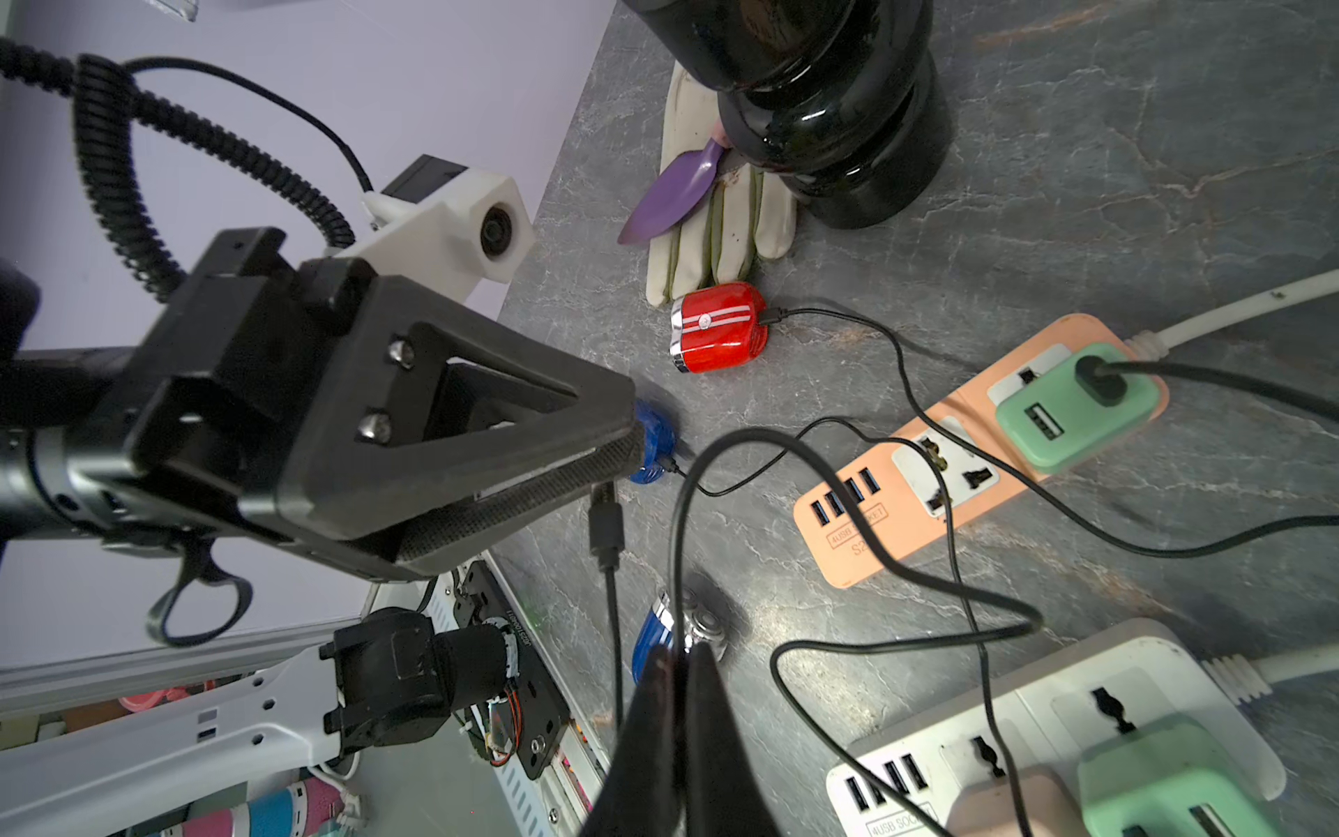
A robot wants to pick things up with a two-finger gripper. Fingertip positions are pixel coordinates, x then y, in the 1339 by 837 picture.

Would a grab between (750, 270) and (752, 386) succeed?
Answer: Yes

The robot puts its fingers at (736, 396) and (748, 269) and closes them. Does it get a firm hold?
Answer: Yes

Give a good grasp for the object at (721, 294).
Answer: [[743, 278], [743, 382]]

